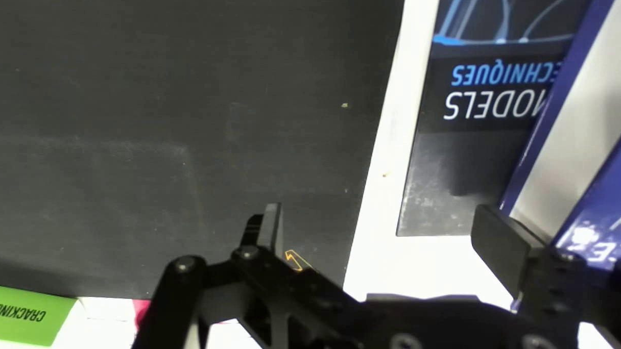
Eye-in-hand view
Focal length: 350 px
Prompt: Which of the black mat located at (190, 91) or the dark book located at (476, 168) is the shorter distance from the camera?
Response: dark book

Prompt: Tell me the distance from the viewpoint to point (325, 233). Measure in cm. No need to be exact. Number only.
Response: 25

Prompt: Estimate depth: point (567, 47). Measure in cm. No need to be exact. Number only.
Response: 12

